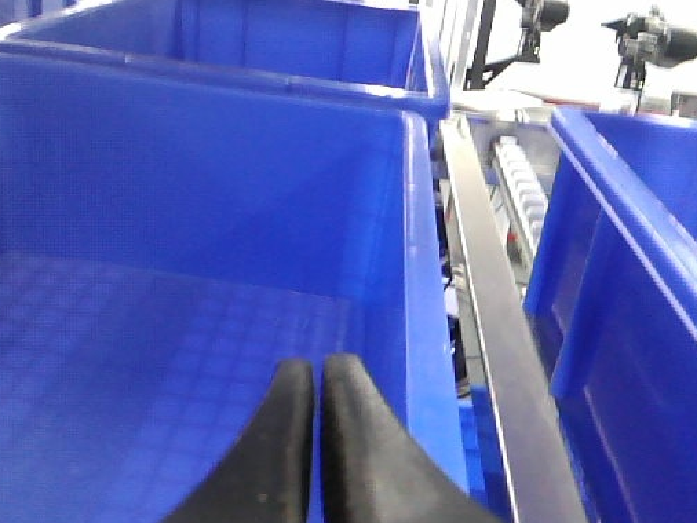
the depth at pixel column 590, row 128 (mm)? Just the number. Answer: 460
Does pixel column 179, row 236 appear closer to the camera than pixel column 429, row 321 in this picture? Answer: no
Pixel column 278, row 325: more than 700 mm from the lens or not? Answer: no
camera to pixel column 626, row 300 longer than camera to pixel column 94, row 259? Answer: no
Distance between pixel column 429, row 321 and pixel column 405, row 256 please
Report lengths in mm. Just the number. Answer: 47
What is the depth value of pixel column 405, row 256 (mm)? Just the number. Answer: 280
If you measured straight from pixel column 626, row 300 to pixel column 590, row 128 with a ruler, what would you get (mm)? Just the number. Answer: 143
